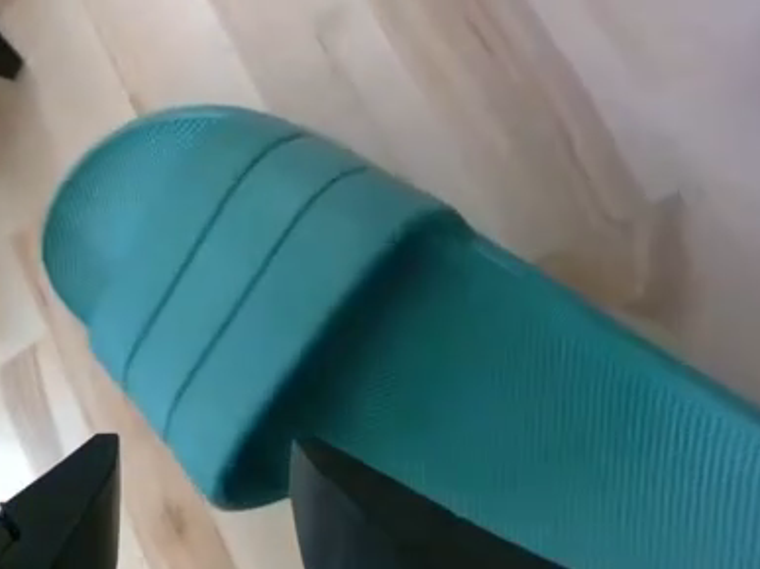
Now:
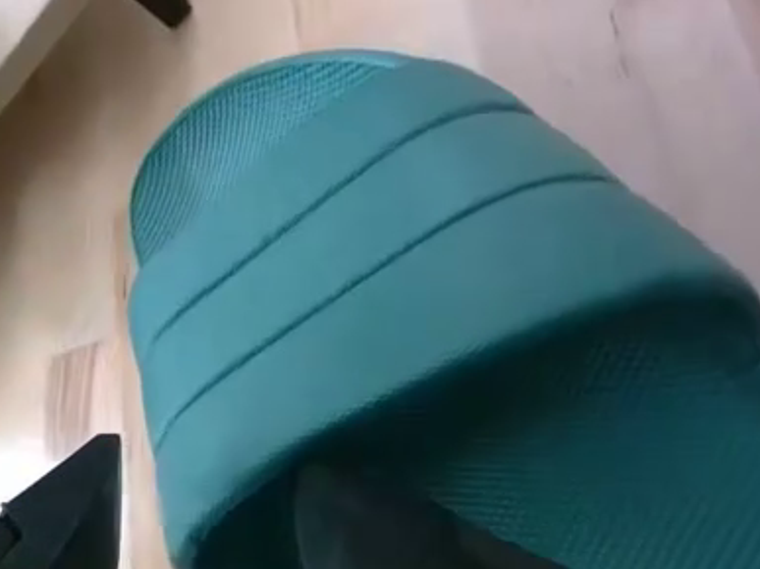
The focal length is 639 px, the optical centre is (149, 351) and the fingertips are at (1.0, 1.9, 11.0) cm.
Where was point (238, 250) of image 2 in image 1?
[162, 285]
